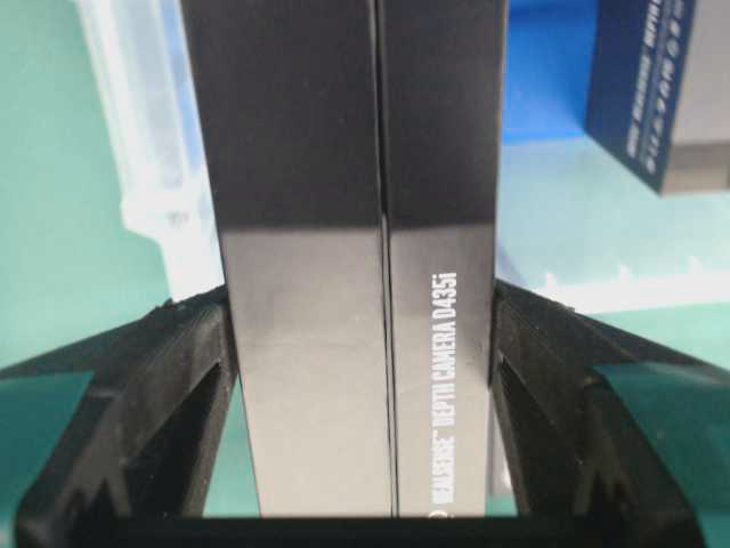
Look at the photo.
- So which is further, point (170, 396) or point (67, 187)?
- Point (67, 187).
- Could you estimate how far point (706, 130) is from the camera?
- 305 millimetres.
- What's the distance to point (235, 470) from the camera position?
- 523 millimetres.
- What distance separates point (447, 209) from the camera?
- 143 millimetres.
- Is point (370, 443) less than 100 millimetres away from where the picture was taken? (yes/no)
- No.
